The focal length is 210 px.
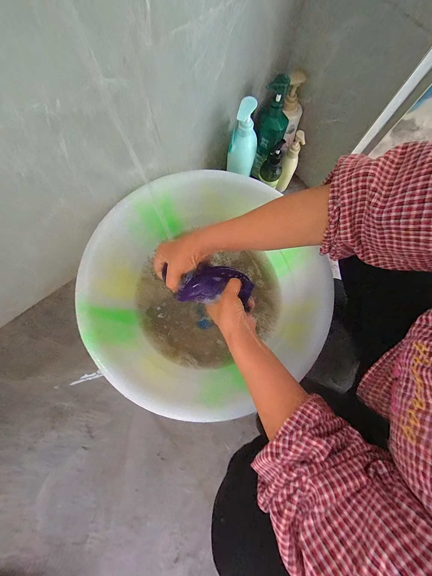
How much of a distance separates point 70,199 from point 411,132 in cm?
116.8

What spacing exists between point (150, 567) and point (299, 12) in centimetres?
119.0

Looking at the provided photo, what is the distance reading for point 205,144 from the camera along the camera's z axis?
536 mm

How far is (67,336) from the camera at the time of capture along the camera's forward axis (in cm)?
60.6

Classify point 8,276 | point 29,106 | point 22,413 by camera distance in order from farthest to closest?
point 22,413 > point 8,276 > point 29,106

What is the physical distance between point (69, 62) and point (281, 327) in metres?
0.58

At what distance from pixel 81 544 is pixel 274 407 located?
0.63m

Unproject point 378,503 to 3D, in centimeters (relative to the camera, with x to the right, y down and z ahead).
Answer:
(13.0, 17.2, 16.9)

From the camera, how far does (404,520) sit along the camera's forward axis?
154 mm

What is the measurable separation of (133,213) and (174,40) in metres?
0.30

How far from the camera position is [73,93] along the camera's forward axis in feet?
0.95

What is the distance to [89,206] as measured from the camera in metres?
0.46

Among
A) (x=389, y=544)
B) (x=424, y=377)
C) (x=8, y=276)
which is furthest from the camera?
(x=8, y=276)

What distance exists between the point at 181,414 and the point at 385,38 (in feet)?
2.40

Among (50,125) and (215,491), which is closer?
(50,125)

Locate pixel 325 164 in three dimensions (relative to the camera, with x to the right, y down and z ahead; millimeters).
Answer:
(318, -358, 613)

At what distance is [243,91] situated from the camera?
465 millimetres

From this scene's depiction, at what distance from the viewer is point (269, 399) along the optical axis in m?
0.26

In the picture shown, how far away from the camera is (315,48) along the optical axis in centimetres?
42.2

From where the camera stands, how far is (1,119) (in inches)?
10.47

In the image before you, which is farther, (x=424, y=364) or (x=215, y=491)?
(x=215, y=491)

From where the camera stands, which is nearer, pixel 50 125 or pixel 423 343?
pixel 423 343

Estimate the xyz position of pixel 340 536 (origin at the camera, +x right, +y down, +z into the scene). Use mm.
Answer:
(102, 204, 173)
